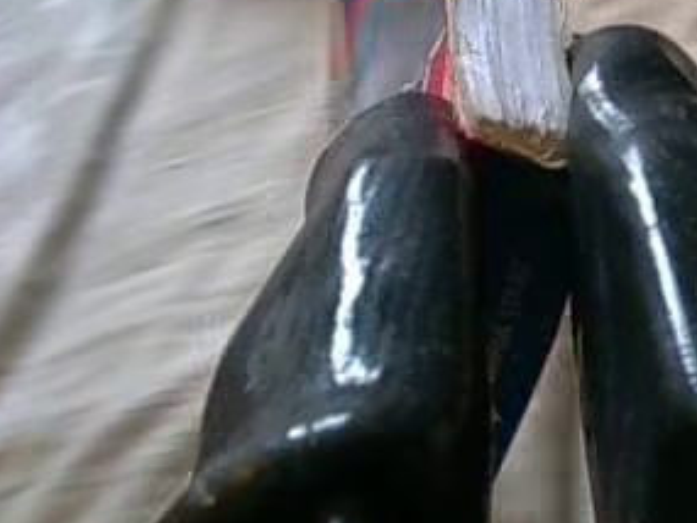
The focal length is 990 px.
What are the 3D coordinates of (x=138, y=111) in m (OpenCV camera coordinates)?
(-0.124, -0.091, 0.603)

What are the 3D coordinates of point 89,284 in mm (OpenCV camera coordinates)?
(-130, 11, 521)

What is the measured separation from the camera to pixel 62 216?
56.9 centimetres

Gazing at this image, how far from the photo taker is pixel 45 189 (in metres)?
0.597

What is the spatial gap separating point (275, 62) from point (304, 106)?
0.178 ft

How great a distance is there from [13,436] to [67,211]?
0.143 m

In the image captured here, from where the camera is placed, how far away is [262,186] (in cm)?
49.8

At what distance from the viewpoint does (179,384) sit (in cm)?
44.0

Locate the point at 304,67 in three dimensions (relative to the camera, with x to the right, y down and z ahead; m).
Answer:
(-0.024, -0.108, 0.546)

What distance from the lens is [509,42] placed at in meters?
0.082

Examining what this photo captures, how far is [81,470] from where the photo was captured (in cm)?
44.1

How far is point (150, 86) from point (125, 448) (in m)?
0.259

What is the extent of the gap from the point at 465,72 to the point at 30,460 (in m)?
0.422

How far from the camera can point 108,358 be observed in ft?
1.563

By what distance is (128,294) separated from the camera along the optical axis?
0.499m

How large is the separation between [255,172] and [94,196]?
0.367 feet

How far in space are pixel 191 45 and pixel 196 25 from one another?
19 mm

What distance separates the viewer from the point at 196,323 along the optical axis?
45.9 cm
